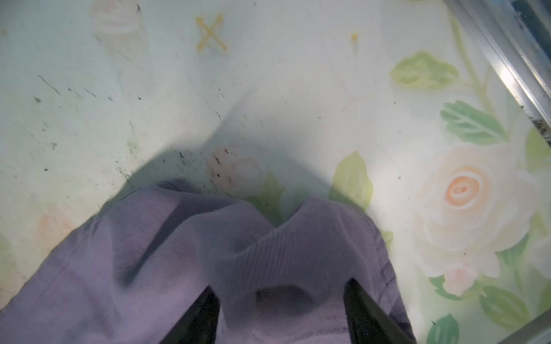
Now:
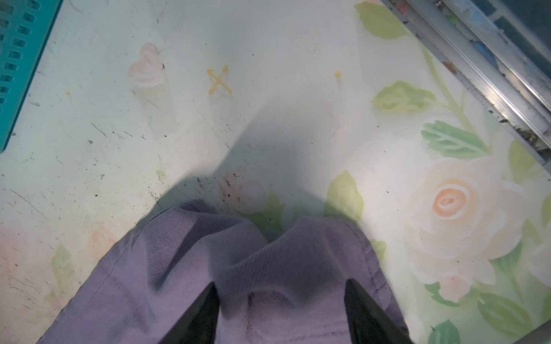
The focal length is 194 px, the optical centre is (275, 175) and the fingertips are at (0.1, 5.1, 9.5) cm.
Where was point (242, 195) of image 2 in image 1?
[234, 175]
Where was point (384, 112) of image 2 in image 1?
[403, 87]
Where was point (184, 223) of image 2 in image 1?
[163, 204]
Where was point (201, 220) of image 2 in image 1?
[185, 200]
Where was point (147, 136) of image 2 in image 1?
[116, 97]
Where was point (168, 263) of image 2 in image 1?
[141, 254]
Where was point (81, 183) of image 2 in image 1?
[25, 154]
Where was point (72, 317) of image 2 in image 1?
[14, 319]
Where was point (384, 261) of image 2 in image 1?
[390, 253]
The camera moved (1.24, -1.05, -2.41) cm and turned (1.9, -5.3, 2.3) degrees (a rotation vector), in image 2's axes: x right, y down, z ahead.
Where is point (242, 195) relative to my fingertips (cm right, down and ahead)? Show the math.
Match in image 1: (234, 175)
Lens distortion: small, but non-square pixels can throw off triangulation
Depth by eye ≈ 17.4 cm
Right of the camera ≈ -3.0 cm
Down from the camera ≈ 1.6 cm
From the fingertips = (right, down, depth) - fingertips = (-3.0, 1.6, 17.4) - (0.1, 5.1, 9.5) = (-3.1, -3.5, 7.9) cm
If I closed now, would that point be between the fingertips? no
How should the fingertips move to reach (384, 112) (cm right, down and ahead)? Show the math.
Match in image 1: (403, 87)
Lens distortion: small
With the camera's turn undone = (403, 87) rotated by (-1.9, 5.3, -2.3) degrees = (424, 83)
Parallax in x = 424 - 384 = 40 px
Pixels from centre = 424 - 275 = 149 px
Depth = (focal length * move right - pixels from centre * move ahead) / parallax = (194 * 1.24 - 149 * (-2.41)) / 40 = (240.56 - (-359.09)) / 40 = 599.65 / 40 = 15.0 cm
Right of the camera ≈ 8.5 cm
Down from the camera ≈ -4.6 cm
From the fingertips = (right, down, depth) - fingertips = (8.5, -4.6, 15.0) - (0.1, 5.1, 9.5) = (8.4, -9.7, 5.5) cm
If I closed now, would that point be between the fingertips? no
